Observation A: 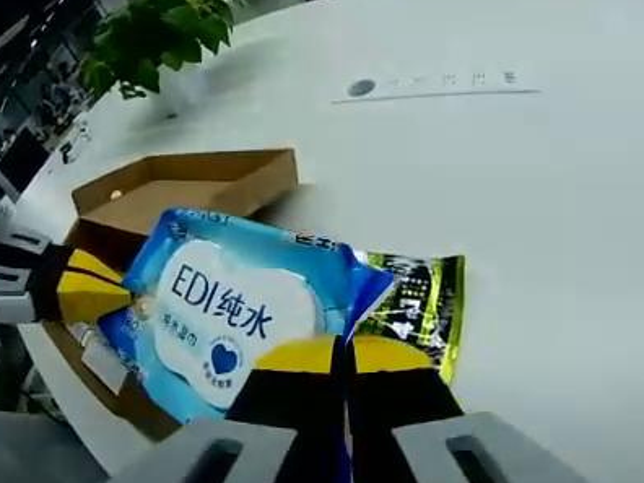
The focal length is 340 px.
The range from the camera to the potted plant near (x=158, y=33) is 52.7 centimeters.
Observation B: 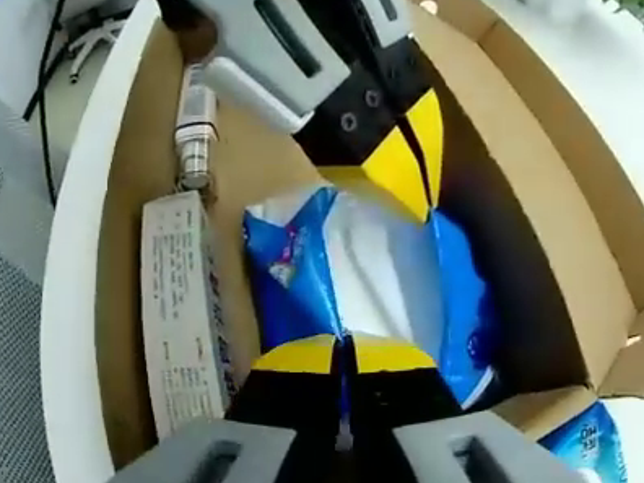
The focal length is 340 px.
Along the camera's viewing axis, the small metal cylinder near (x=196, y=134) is 20.2 centimeters out.
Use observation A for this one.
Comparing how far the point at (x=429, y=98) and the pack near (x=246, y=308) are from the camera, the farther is the point at (x=429, y=98).
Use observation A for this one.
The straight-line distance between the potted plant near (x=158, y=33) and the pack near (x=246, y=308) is 63.9 centimeters.
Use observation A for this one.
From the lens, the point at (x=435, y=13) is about 53.0 centimeters away.
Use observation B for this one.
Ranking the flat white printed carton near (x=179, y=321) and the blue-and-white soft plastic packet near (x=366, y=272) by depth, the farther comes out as the blue-and-white soft plastic packet.
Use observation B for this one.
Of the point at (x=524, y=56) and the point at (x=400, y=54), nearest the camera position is the point at (x=400, y=54).
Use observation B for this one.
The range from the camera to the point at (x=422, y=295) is 13.7 centimeters.
